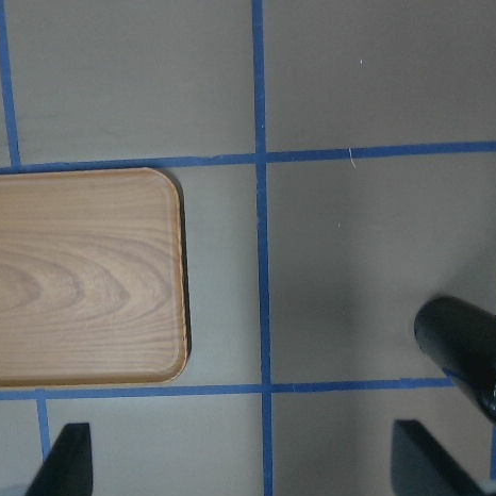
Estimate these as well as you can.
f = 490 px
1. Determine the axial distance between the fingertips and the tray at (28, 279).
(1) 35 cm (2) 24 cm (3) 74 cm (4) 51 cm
(1)
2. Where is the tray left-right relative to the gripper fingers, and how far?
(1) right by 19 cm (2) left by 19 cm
(2)
